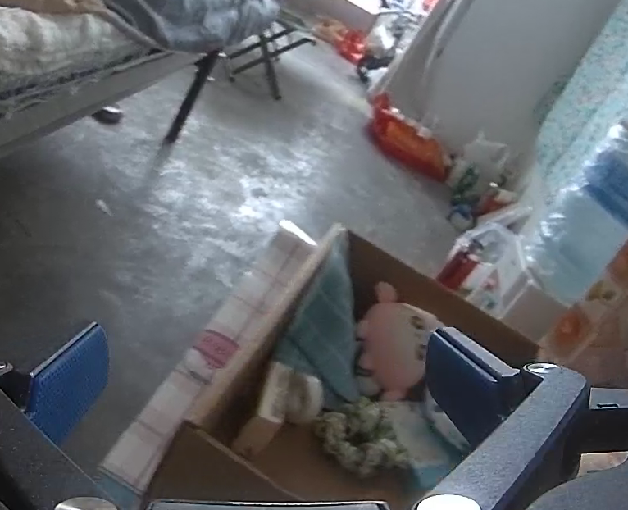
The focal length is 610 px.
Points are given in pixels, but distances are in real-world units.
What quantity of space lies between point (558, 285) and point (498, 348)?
68.5 cm

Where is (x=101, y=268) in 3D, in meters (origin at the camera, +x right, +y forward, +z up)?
(-0.415, 1.158, -0.031)

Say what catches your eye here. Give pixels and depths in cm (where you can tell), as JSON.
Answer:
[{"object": "teal cushion", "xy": [324, 307], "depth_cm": 59.6}, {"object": "pink plush toy", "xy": [393, 339], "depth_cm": 62.1}, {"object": "open cardboard box", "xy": [430, 298], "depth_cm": 66.6}, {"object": "water jug", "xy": [611, 192]}]

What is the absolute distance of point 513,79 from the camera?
2.53m

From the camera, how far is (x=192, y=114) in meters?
1.88

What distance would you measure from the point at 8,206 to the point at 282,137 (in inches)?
44.77

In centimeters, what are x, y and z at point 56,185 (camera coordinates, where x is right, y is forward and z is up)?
(-56.3, 126.1, 14.5)

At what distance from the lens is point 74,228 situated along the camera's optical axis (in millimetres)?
1191

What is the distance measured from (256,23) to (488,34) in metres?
1.55

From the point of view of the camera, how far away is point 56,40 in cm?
65.0

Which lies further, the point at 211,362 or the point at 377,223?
the point at 377,223

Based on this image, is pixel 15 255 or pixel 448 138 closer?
pixel 15 255

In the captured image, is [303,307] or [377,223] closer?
[303,307]

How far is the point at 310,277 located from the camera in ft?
1.83

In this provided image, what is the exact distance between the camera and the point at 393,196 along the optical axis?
7.280ft

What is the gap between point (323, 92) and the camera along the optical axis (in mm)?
2747

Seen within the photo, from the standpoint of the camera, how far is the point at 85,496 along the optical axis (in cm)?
6.4

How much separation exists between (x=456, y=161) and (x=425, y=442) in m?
2.19
